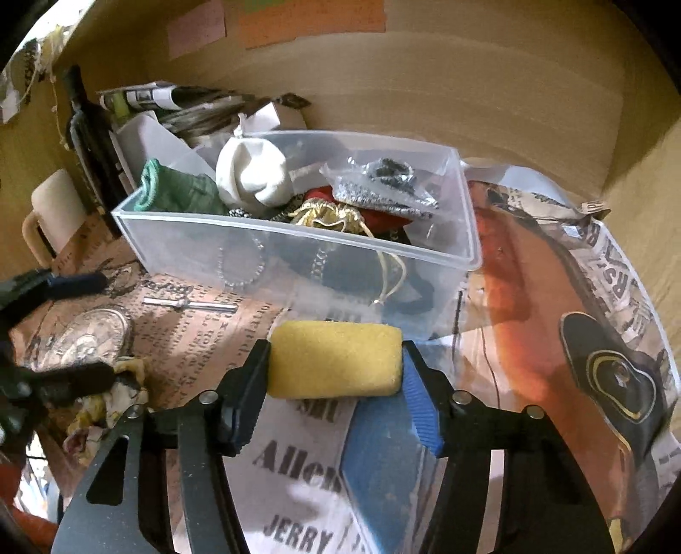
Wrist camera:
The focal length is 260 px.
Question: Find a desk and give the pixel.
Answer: (532, 290)

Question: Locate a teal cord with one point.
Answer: not in frame

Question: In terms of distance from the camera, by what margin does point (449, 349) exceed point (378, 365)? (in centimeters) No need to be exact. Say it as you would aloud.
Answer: four centimetres

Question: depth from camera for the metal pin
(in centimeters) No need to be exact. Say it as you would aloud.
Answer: eighteen centimetres

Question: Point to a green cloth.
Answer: (179, 192)

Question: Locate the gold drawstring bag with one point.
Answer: (328, 217)

